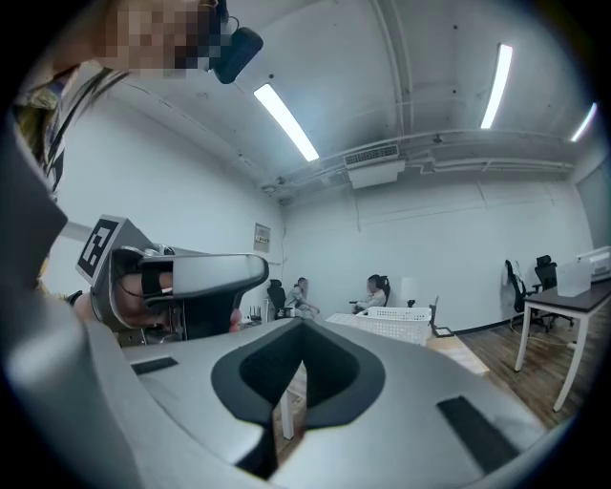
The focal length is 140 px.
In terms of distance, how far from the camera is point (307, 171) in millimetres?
2594

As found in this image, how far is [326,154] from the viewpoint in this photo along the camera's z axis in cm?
239.7

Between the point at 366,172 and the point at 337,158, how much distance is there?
62.1 centimetres

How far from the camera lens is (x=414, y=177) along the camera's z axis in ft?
7.28

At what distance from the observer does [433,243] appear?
6.174 feet

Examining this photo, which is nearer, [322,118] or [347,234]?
[322,118]

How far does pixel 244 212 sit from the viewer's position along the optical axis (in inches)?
95.19

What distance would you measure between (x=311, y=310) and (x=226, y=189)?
2.51 meters

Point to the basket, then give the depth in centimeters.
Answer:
(397, 322), 49.1 centimeters

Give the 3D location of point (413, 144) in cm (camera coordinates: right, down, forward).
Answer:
(183.1, -164.8, 178.7)

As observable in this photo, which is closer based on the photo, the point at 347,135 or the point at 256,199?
the point at 347,135

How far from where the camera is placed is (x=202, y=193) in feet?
5.70

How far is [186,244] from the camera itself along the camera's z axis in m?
1.51

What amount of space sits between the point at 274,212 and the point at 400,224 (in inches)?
100.11

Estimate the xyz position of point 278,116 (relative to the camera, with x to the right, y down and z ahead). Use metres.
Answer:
(-0.278, -1.345, 1.221)

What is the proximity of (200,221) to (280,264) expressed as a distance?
183.0 cm

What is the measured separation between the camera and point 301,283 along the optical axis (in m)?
2.52

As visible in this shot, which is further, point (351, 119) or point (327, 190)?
point (327, 190)
